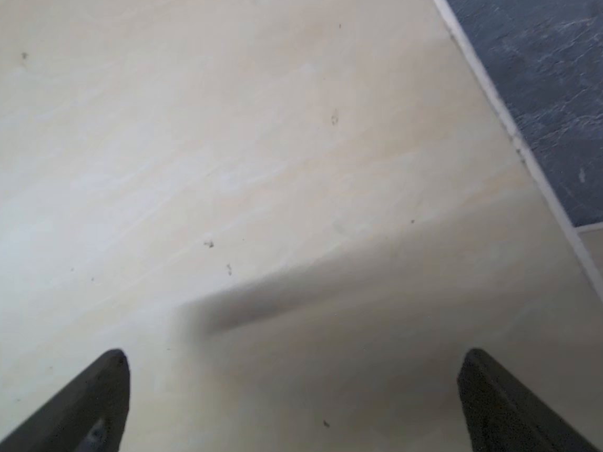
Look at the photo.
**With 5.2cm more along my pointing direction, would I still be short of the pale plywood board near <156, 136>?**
No.

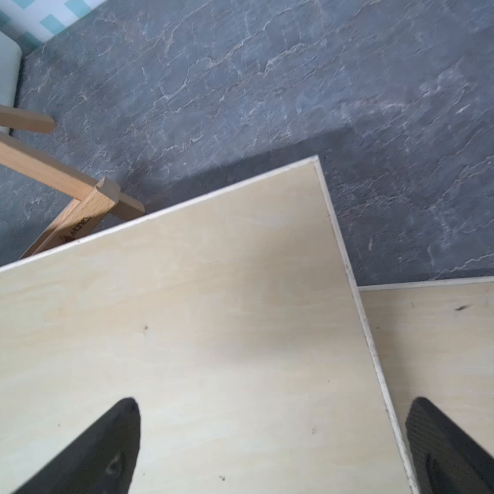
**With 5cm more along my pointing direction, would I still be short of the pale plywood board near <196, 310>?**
Yes.

